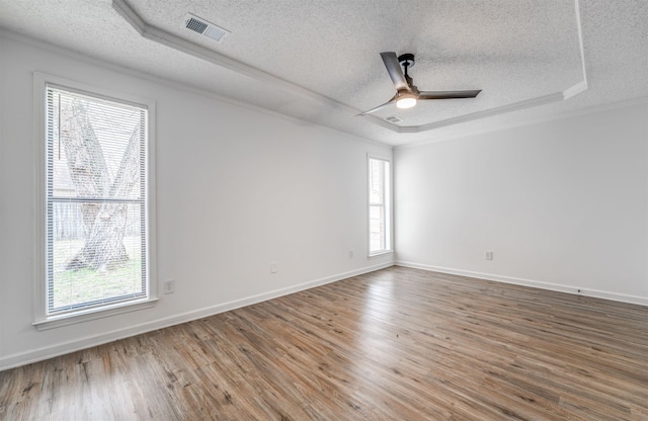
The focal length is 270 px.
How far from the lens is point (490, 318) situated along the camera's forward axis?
9.70 feet

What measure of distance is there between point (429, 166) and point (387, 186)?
937 millimetres

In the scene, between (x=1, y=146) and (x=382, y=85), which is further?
(x=382, y=85)

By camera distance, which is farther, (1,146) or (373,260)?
(373,260)

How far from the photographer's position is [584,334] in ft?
8.41

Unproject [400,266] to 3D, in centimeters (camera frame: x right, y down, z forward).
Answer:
(161, 118, 564)

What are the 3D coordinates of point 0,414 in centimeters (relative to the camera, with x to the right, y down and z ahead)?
(-193, 122, 160)

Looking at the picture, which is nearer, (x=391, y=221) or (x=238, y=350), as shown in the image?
(x=238, y=350)

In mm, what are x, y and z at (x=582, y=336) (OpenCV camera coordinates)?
(2436, 1187, 2523)

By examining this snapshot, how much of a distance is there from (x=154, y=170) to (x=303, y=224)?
6.81 feet

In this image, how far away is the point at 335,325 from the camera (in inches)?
111

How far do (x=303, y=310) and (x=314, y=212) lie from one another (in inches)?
62.0

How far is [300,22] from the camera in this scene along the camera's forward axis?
82.0 inches

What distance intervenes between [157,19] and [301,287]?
3.41 m

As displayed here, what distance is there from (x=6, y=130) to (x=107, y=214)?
2.94 feet

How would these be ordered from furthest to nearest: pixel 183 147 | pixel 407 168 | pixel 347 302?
pixel 407 168 > pixel 347 302 > pixel 183 147

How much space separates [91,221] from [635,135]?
623cm

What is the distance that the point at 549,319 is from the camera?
9.59 ft

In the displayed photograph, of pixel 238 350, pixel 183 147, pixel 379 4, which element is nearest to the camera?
pixel 379 4

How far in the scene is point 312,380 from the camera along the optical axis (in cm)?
192

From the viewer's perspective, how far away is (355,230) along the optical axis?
496 centimetres

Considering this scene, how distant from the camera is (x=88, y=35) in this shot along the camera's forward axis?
2.12 m

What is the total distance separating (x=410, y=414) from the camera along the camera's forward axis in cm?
158
